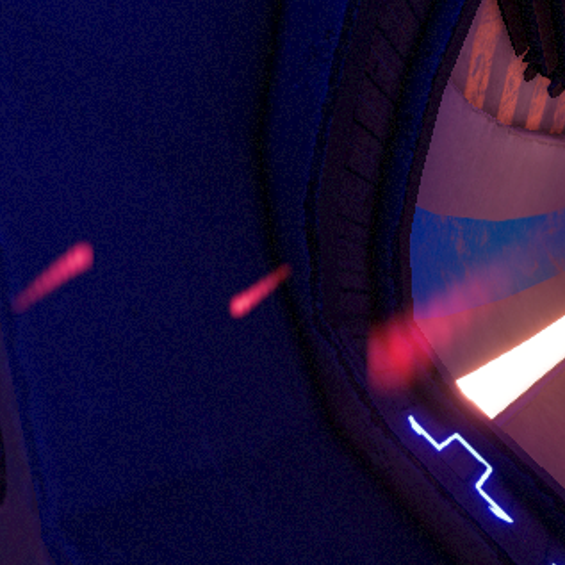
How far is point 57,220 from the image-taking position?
241cm

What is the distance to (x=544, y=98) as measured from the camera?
1333cm

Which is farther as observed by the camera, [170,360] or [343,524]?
[343,524]

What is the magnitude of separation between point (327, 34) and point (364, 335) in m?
2.74

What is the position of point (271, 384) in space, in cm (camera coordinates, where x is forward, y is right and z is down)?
(356, -9, 63)

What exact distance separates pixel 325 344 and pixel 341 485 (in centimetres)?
101

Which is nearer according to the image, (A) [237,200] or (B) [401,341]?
(A) [237,200]

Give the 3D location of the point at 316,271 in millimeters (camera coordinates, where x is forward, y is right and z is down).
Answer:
(4216, 207, -76)

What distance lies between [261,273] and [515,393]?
355 inches

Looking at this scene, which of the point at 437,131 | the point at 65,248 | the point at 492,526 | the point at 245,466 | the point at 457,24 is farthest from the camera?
the point at 437,131

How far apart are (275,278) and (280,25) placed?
1.95 metres

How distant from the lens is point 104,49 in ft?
9.48

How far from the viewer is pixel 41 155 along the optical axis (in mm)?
2391

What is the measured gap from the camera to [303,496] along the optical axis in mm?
3106

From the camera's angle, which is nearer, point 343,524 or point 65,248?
point 65,248

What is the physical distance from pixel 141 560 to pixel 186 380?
0.96 m

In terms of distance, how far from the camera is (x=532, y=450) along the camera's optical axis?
8.83 metres

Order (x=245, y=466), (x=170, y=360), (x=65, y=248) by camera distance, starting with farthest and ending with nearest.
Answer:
(x=245, y=466)
(x=170, y=360)
(x=65, y=248)

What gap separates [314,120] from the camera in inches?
169

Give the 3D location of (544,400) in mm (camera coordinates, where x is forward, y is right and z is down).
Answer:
(10773, 4298, 2007)

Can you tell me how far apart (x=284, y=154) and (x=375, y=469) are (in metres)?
2.32

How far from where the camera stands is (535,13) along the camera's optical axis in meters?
8.50

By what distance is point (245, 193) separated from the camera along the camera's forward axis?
4101 mm
